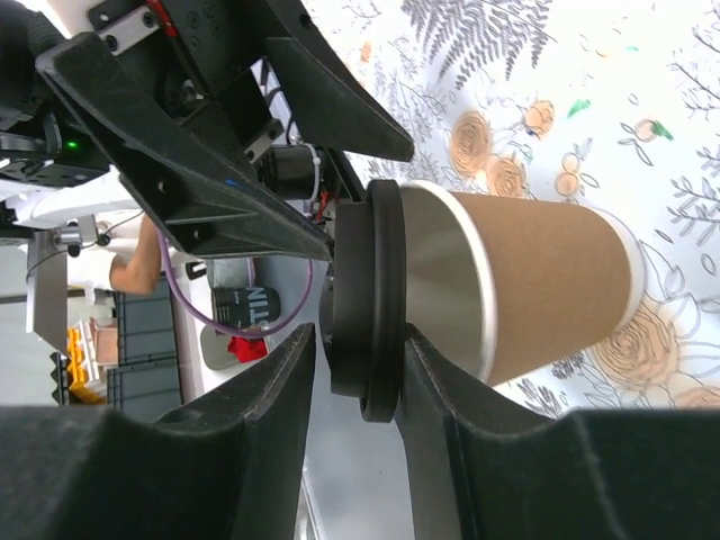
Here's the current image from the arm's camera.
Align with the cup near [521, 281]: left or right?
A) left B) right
B
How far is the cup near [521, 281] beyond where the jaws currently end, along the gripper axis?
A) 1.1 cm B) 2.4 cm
A
